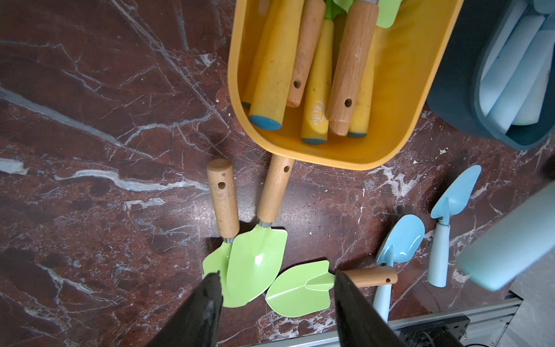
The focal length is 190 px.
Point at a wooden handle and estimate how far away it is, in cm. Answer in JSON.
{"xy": [220, 169], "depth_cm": 16.8}
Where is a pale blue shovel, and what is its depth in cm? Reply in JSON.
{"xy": [451, 203], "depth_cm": 30.9}
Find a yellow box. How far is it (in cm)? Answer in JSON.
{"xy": [413, 42], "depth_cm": 18.0}
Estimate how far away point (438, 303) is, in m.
0.405
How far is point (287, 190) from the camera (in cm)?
23.4
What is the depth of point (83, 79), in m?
0.154
